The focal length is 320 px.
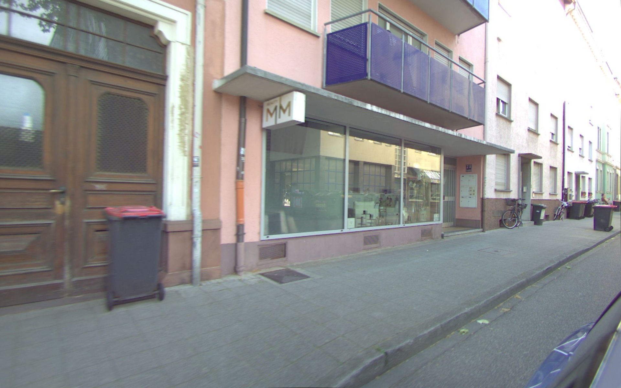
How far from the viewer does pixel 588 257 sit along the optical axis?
774cm

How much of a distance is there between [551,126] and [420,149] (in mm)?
11825

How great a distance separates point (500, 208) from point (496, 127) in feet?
9.61

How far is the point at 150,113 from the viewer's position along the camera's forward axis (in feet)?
14.3

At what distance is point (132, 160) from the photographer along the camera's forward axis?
4.24 m

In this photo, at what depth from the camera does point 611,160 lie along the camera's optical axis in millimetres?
28411

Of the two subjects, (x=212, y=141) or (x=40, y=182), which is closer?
(x=40, y=182)

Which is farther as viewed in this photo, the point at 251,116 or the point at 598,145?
the point at 598,145

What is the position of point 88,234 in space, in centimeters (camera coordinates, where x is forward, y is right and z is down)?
(391, -265, 52)

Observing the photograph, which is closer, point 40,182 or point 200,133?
point 40,182

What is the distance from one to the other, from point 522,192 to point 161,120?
47.0ft

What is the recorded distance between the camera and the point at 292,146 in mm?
6220

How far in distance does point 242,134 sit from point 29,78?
251 centimetres

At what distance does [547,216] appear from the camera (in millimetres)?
16253

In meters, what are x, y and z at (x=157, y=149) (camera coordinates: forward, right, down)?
(4.39, -2.04, -0.54)

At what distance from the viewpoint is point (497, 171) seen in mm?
12295

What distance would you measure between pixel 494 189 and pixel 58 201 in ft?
41.3

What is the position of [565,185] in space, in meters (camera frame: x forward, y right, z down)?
(18.60, 15.03, -0.30)

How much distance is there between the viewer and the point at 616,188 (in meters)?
31.1

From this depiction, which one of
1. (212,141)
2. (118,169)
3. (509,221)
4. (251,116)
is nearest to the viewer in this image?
(118,169)

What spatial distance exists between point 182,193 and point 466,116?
7274 millimetres

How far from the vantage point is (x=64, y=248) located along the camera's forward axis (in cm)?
376

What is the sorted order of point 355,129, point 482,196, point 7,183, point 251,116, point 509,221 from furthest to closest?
point 509,221, point 482,196, point 355,129, point 251,116, point 7,183
